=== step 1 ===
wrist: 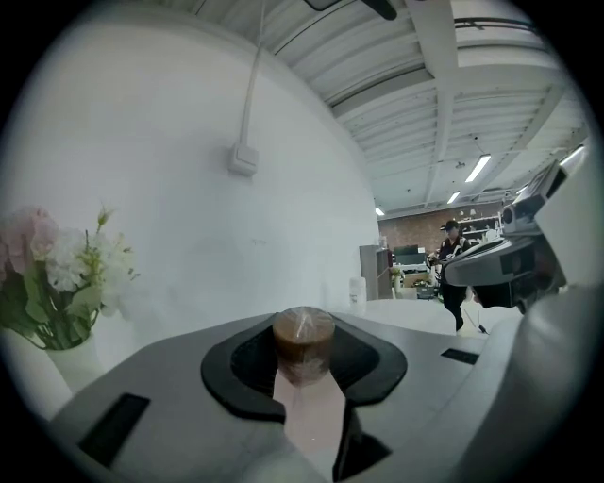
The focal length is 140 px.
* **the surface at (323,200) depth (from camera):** 32.0 inches
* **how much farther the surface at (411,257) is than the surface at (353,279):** 106.1 inches
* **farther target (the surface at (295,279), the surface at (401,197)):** the surface at (401,197)
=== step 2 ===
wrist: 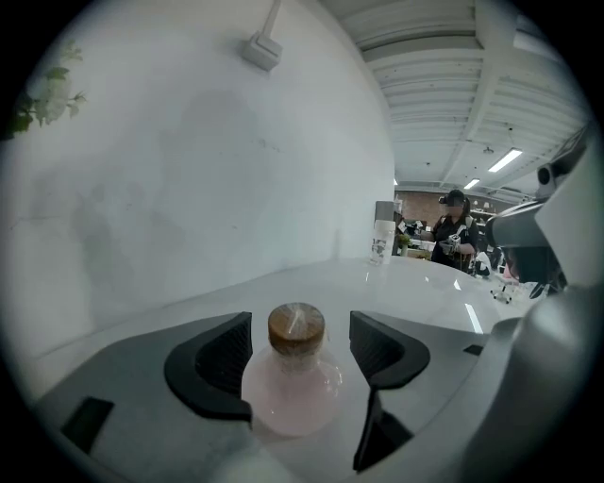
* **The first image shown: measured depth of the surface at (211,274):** 13.2 inches
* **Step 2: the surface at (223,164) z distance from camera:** 9.2 inches
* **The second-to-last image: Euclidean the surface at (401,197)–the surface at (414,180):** 54.7 inches
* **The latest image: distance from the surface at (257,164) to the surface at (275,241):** 7.5 inches
